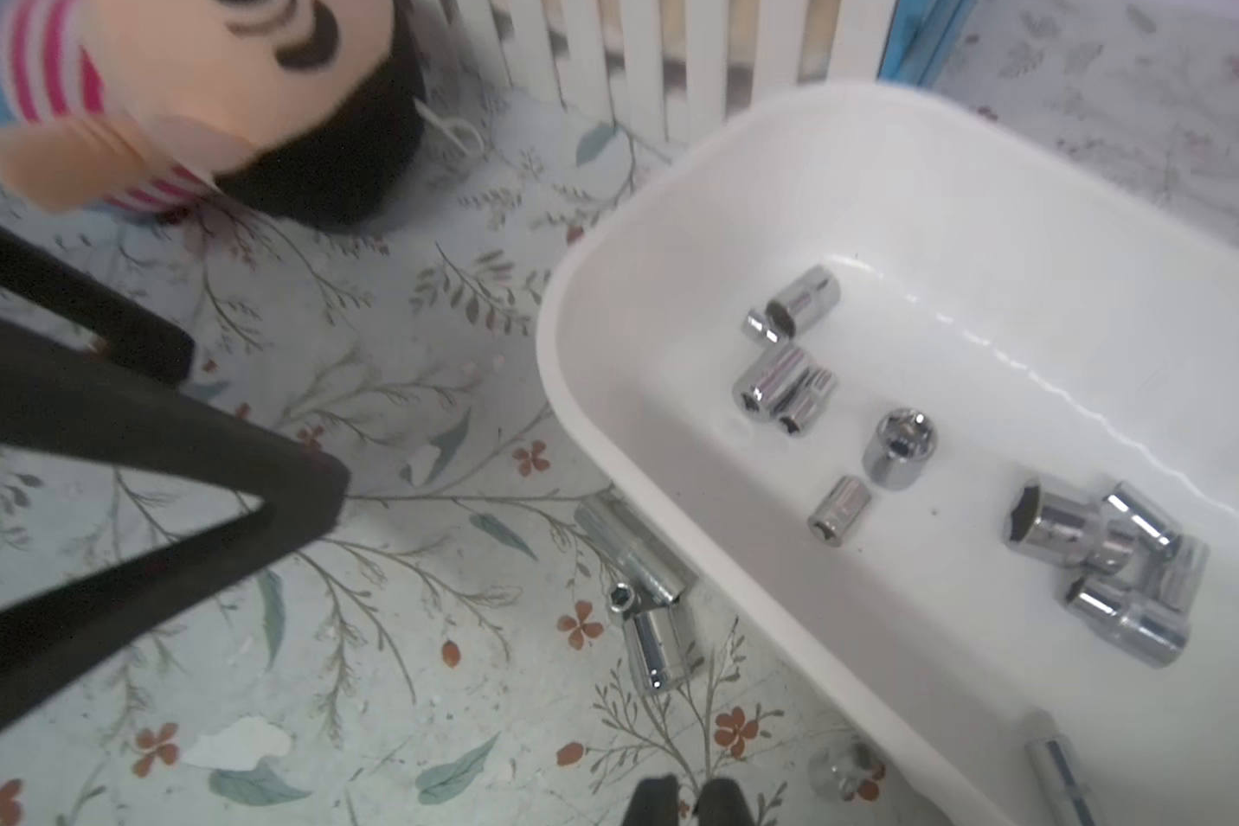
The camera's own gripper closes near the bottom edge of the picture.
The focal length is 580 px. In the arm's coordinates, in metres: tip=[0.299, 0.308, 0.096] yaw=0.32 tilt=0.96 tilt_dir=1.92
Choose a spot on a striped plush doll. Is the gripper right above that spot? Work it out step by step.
Striped plush doll: pixel (135, 92)
Where the gripper would land: (687, 815)
Offset right in the image ≈ -0.199 m
Offset up in the image ≈ 0.208 m
Image right, in the arm's axes = (cos(yaw), sin(yaw)) = (cos(0.32), sin(0.32)) = (0.949, 0.315)
Image up, in the arm's axes = (-sin(yaw), cos(yaw)) = (-0.315, 0.949)
Move = offset right * image right + offset up * image up = -0.199 * (0.949, 0.315) + 0.208 * (-0.315, 0.949) = (-0.254, 0.135) m
Target = tip + move = (0.299, 0.308) + (-0.254, 0.135) = (0.045, 0.443) m
Length of the move = sqrt((-0.254)^2 + 0.135^2) = 0.288 m
Lined up (within 0.02 m)? 0.288 >= 0.02, so no
